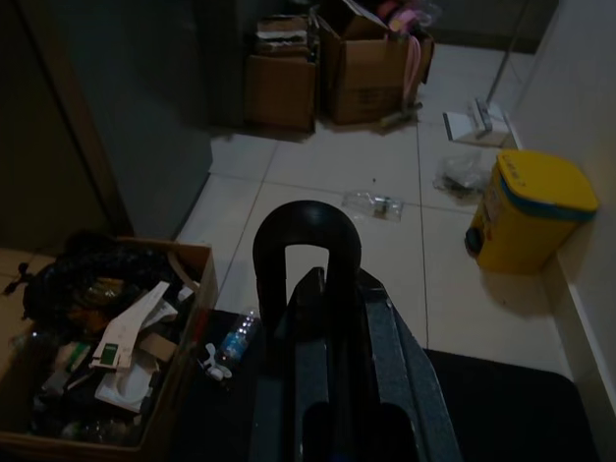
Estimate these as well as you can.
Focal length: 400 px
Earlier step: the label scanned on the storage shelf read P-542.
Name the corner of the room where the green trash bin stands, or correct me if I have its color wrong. The bin is yellow, not green.
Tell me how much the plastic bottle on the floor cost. I can't tell what the bottle cost from a photo.
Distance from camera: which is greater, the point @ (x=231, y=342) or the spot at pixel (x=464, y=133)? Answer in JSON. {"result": "spot at pixel (x=464, y=133)"}
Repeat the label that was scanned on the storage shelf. The label scanned on the storage shelf was P-542.
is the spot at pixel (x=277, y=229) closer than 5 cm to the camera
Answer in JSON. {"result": false}
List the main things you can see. I can see cardboard boxes, one filled with assorted junk, a plastic bottle, a yellow bin, clear plastic packaging, a dark mat and a tiled floor.
